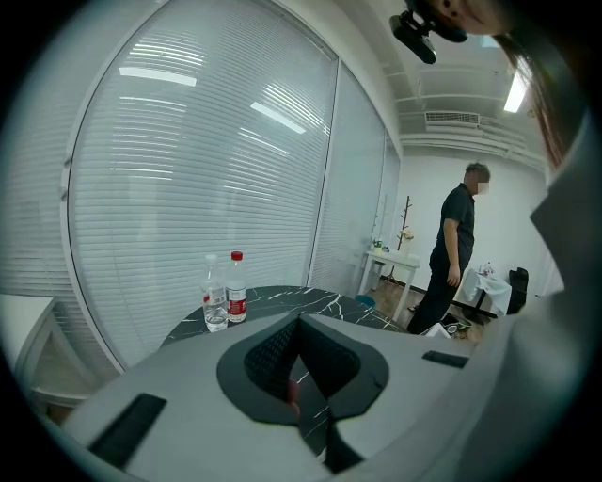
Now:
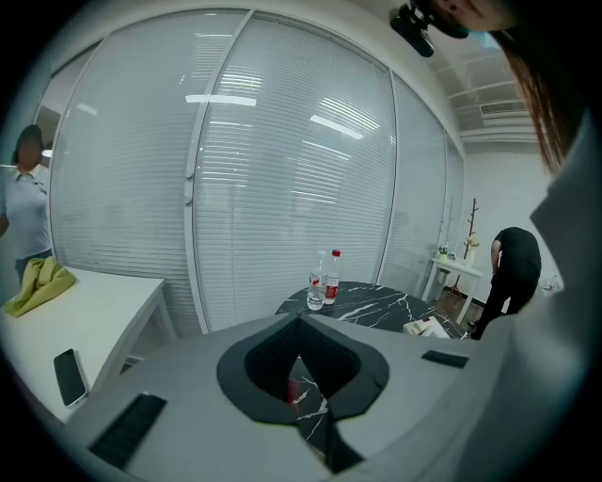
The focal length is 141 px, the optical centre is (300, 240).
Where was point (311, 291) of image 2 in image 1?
[207, 309]
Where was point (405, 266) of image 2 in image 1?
[340, 262]
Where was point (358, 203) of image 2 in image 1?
[280, 192]
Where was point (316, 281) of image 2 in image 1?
[206, 298]
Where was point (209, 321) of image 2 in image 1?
[115, 346]
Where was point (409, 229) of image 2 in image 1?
[342, 223]
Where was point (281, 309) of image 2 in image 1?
[176, 331]
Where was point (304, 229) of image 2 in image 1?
[204, 224]
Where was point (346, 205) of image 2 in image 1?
[263, 194]
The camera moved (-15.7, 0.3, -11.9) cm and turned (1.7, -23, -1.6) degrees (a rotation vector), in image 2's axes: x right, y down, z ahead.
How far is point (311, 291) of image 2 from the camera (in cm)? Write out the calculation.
In image 1: (207, 309)
Lens distortion: too large to triangulate
Depth ~ 50.8 cm
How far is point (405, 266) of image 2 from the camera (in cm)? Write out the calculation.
In image 1: (340, 262)
Lens distortion: too large to triangulate
Depth ~ 106.4 cm
